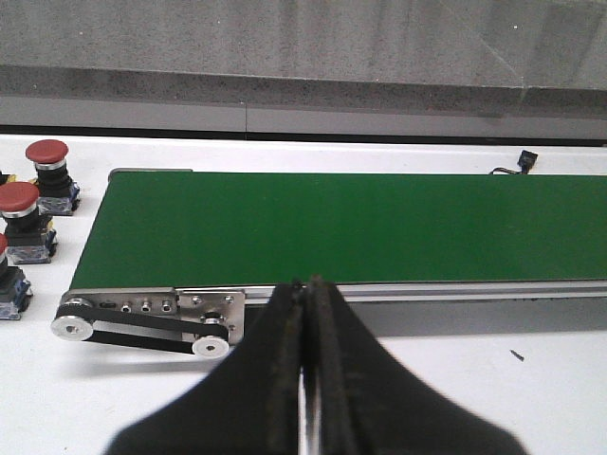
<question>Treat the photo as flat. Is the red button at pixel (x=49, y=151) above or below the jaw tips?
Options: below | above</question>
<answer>above</answer>
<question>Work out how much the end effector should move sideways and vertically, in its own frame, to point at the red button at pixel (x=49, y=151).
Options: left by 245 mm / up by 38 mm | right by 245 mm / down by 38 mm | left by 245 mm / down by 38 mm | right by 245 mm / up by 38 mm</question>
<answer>left by 245 mm / down by 38 mm</answer>
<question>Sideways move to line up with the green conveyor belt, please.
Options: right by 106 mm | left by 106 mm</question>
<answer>left by 106 mm</answer>
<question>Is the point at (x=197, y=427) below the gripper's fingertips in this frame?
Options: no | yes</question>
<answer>yes</answer>
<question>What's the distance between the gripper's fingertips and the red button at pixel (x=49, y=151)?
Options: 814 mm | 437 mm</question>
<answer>437 mm</answer>
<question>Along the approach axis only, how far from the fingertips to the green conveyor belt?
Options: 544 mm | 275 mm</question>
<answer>275 mm</answer>
